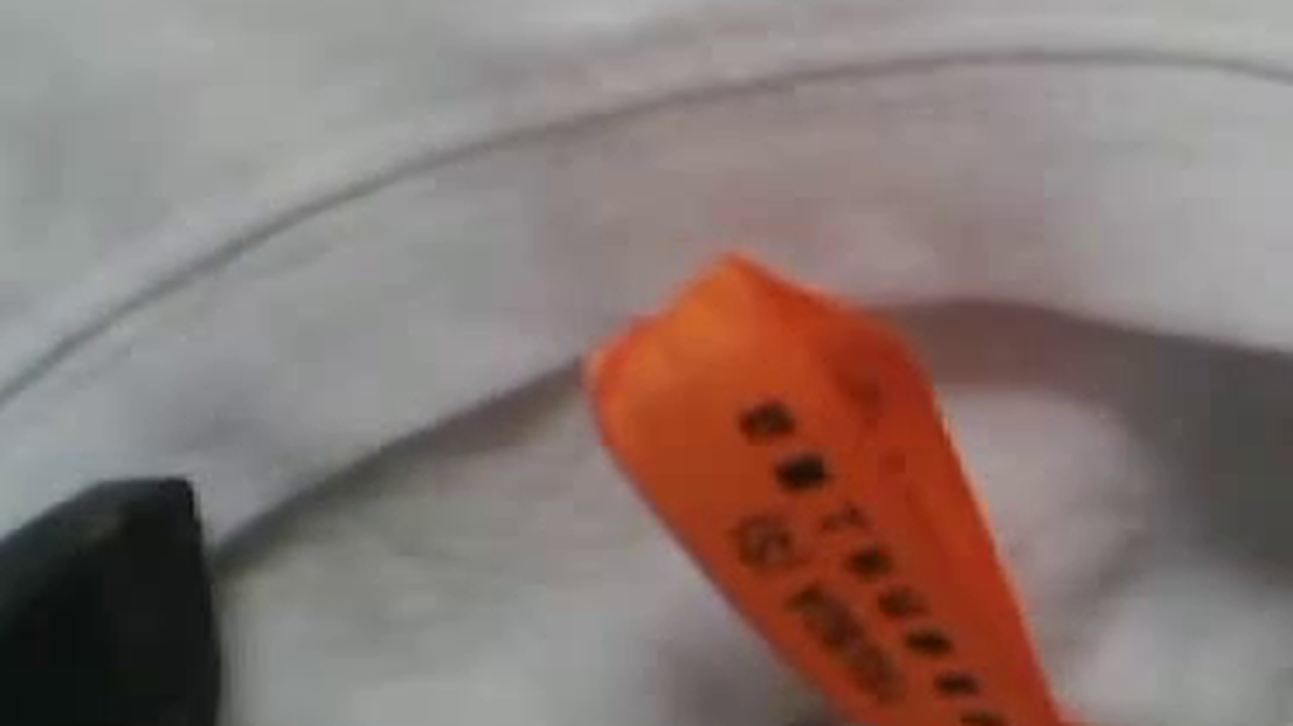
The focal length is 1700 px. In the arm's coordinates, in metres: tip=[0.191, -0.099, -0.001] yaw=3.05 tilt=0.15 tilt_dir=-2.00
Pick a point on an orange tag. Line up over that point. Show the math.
Orange tag: pixel (845, 554)
Going straight down, the gripper lands at: (895, 601)
Offset right in the image ≈ -0.004 m
Offset up in the image ≈ 0.015 m
Image right, in the arm's axes = (cos(yaw), sin(yaw)) = (cos(3.05), sin(3.05)) = (-0.996, 0.091)
Image up, in the arm's axes = (-sin(yaw), cos(yaw)) = (-0.091, -0.996)
Move = offset right * image right + offset up * image up = -0.004 * (-0.996, 0.091) + 0.015 * (-0.091, -0.996) = (0.003, -0.015) m
Goal = tip + move = (0.191, -0.099) + (0.003, -0.015) = (0.194, -0.114) m
Length of the move = sqrt(0.003^2 + (-0.015)^2) = 0.015 m
Lined up to begin with (within 0.02 m)? 0.015 < 0.02, so yes
